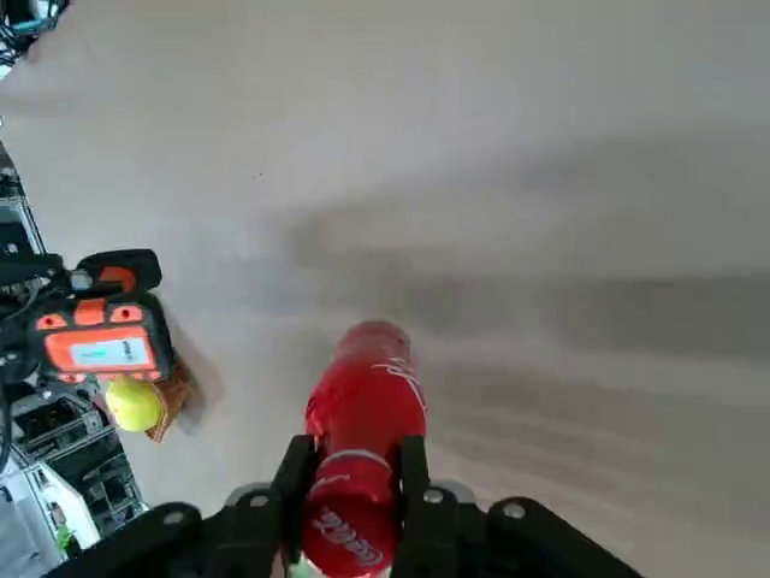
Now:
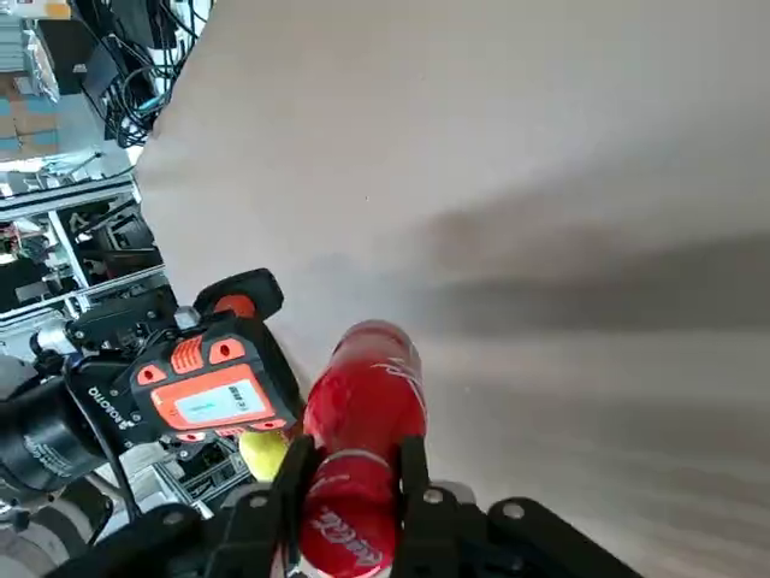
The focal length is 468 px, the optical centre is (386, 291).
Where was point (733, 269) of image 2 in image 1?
[520, 276]
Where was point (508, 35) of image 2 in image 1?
[390, 71]
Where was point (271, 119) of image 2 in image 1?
[174, 84]
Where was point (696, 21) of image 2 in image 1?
[510, 100]
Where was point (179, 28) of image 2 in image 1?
out of view
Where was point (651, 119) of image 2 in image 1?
[480, 161]
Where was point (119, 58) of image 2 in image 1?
out of view
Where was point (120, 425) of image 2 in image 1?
[6, 360]
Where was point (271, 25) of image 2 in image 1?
out of view
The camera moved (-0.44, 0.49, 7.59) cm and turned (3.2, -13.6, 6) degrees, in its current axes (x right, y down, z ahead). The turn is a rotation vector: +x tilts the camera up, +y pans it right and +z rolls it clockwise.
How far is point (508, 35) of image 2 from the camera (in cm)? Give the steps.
Same point in image 1: (390, 71)
Lens distortion: small
Corrected for the turn = (390, 71) rotated by (-3.2, 13.6, -6) degrees = (480, 92)
Shift in y = 92 - 35 = 57 px
Pixels from centre = 92 - 291 = -199 px
Depth = (focal length * move down - pixels from centre * move ahead) / shift = (468 * 0.49 - (-199) * 7.59) / 57 = (229.32 - (-1510.41)) / 57 = 1739.73 / 57 = 30.5 cm
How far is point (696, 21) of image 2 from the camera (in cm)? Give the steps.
Same point in image 1: (510, 100)
Lens distortion: small
Corrected for the turn = (510, 100) rotated by (-3.2, 13.6, -6) degrees = (613, 95)
Shift in x = 613 - 696 = -83 px
Pixels from centre = 613 - 386 = 227 px
Depth = (focal length * move right - pixels from centre * move ahead) / shift = (468 * (-0.44) - 227 * 7.59) / (-83) = (-205.92 - 1722.93) / (-83) = -1928.85 / (-83) = 23.2 cm
